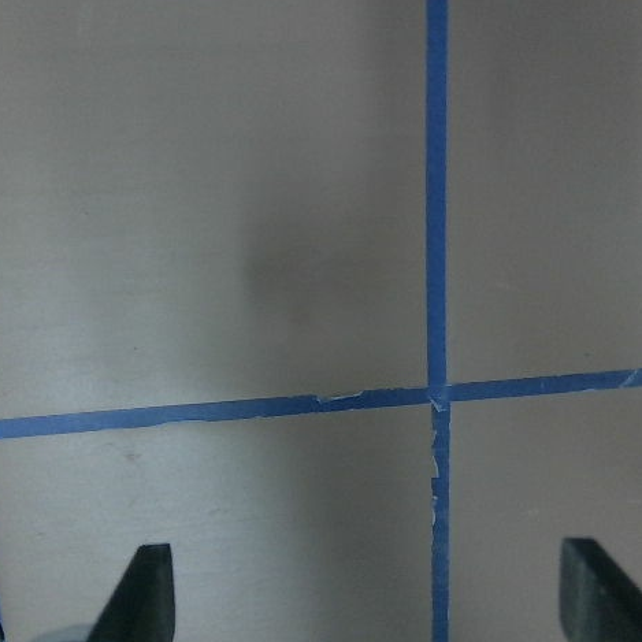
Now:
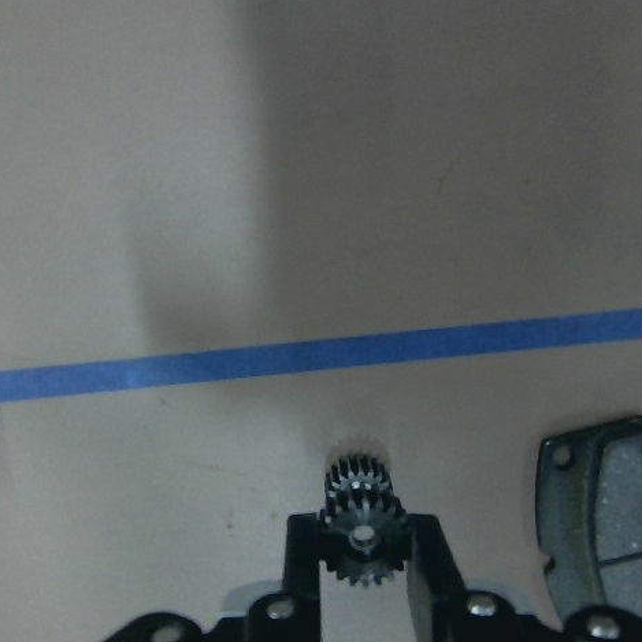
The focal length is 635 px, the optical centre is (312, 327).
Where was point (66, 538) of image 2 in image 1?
out of view
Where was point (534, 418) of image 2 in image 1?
out of view
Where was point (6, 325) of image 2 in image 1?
out of view
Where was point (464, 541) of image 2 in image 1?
out of view
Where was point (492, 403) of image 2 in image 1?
out of view
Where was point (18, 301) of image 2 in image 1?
out of view
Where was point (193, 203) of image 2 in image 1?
out of view
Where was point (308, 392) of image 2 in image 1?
out of view
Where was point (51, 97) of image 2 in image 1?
out of view
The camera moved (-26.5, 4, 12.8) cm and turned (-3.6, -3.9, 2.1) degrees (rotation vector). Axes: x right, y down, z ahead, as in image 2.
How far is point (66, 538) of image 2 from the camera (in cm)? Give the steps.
Same point in image 1: out of view, so can't triangulate
Depth by eye ≈ 21.0 cm
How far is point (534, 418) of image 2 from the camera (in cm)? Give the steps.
Same point in image 1: out of view, so can't triangulate
Depth by eye ≈ 20.6 cm
